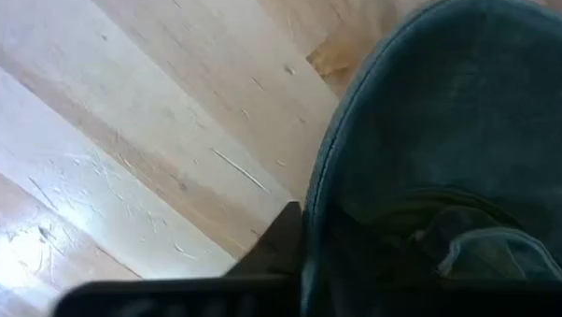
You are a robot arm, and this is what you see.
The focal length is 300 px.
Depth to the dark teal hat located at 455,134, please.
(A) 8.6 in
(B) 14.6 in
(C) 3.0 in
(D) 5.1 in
D
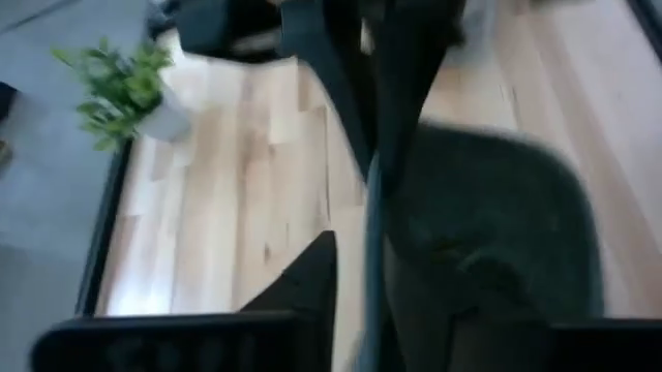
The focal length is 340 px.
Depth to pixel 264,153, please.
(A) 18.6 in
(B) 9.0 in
A
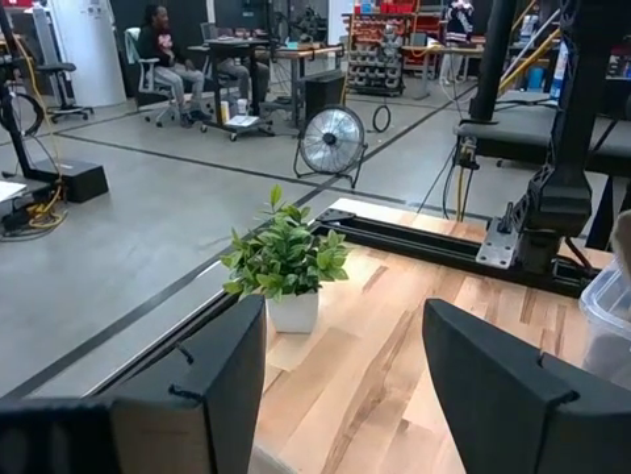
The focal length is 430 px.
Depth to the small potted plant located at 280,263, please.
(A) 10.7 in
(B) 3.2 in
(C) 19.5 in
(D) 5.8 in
C
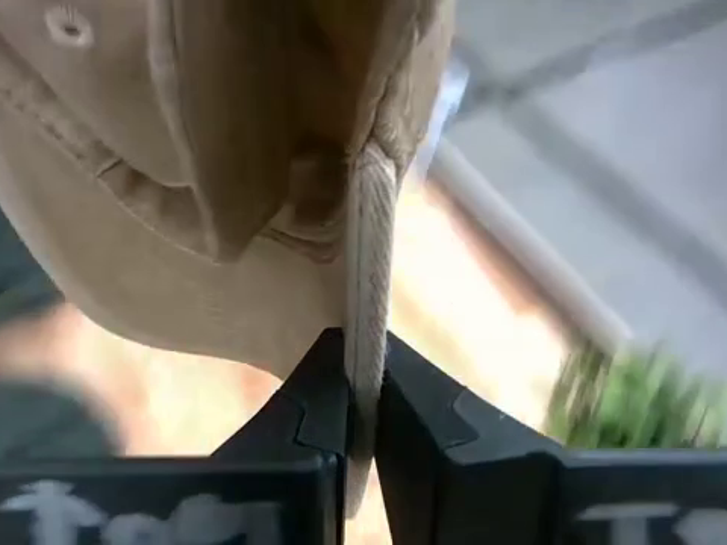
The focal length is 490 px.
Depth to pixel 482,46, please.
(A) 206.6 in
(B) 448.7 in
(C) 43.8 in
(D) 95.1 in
D
